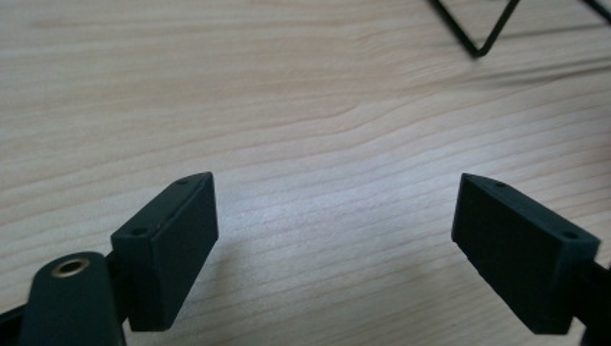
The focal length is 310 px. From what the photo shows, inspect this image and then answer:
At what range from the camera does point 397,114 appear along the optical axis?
147 millimetres

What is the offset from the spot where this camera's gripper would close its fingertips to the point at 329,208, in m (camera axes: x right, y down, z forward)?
(-0.001, 0.006, 0.007)

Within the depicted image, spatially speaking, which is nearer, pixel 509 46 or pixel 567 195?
pixel 567 195

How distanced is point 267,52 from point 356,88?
52 mm

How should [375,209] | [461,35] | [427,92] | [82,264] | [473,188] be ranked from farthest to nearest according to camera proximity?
[461,35], [427,92], [375,209], [473,188], [82,264]

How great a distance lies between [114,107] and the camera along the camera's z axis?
5.54 inches

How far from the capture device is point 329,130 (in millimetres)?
140

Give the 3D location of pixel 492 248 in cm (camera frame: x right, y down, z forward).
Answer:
(4.7, 1.9, 7.9)

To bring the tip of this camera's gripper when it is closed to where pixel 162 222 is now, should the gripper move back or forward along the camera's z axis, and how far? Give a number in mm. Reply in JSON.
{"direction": "back", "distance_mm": 47}

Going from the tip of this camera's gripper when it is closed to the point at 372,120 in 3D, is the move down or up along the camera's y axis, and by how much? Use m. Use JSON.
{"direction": "up", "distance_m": 0.032}

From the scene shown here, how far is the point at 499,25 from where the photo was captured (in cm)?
15.0

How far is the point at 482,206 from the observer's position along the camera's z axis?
0.270ft

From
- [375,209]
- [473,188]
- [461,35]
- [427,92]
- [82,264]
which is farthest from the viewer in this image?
[461,35]

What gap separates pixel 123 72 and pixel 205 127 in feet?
0.183

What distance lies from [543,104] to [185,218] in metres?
0.176

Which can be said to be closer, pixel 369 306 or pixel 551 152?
pixel 369 306

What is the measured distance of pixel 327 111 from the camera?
14.6 centimetres

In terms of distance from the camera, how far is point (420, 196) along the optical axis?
0.125 m

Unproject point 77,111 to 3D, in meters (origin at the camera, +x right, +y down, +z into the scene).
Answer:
(-0.102, -0.027, 0.138)

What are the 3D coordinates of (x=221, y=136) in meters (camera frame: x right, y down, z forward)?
(-0.037, -0.016, 0.136)

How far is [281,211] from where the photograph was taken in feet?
0.391

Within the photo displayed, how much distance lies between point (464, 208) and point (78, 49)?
7.50 inches

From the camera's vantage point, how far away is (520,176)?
0.436 feet

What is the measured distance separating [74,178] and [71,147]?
16 mm

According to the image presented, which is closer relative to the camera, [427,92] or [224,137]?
[224,137]

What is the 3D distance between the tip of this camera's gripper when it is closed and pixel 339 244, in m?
0.018

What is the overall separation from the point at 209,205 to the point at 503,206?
0.076m
